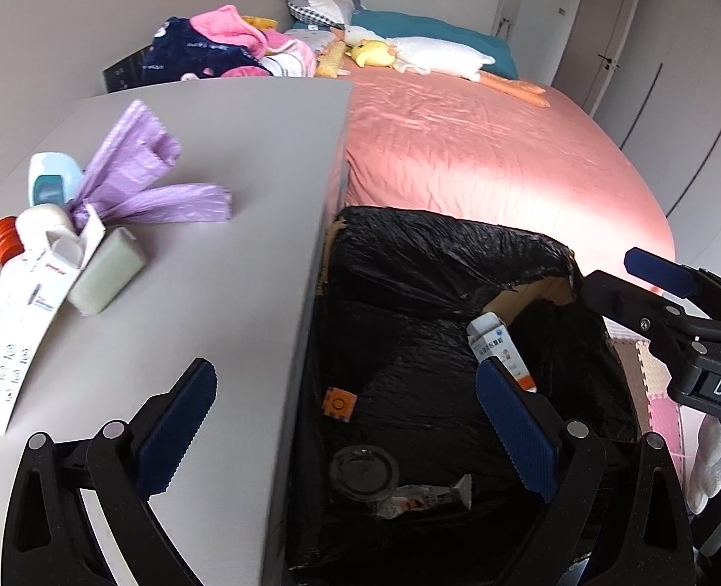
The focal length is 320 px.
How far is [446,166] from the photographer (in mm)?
788

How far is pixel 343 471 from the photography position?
34.2cm

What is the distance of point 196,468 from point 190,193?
0.495 ft

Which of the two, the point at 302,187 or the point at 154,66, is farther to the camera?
the point at 154,66

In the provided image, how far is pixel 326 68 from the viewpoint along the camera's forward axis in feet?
3.368

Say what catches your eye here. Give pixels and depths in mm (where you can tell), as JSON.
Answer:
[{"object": "grey desk", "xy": [223, 271], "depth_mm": 180}, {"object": "black-lined bin", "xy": [449, 239], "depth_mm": 360}, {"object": "pale block", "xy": [105, 275], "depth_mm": 144}, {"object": "purple plastic bag", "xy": [139, 183], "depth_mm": 137}, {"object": "orange cap", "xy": [3, 237]}, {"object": "long white carton", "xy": [22, 333]}]

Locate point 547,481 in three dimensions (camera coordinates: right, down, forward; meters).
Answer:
(0.045, 0.046, 0.057)

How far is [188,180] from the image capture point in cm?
22.3

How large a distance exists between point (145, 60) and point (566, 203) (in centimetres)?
116.2

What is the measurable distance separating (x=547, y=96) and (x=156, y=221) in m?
1.980

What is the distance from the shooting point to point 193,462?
120 millimetres

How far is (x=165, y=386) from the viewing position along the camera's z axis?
0.450 feet

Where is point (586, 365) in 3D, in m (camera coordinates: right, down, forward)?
(0.256, 0.084, 0.288)

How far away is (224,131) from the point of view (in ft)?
0.877

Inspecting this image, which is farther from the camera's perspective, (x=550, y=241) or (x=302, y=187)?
(x=550, y=241)

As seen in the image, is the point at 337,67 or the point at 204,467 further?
the point at 337,67

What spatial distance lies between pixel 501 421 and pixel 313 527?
0.174 metres

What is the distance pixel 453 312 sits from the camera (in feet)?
1.531
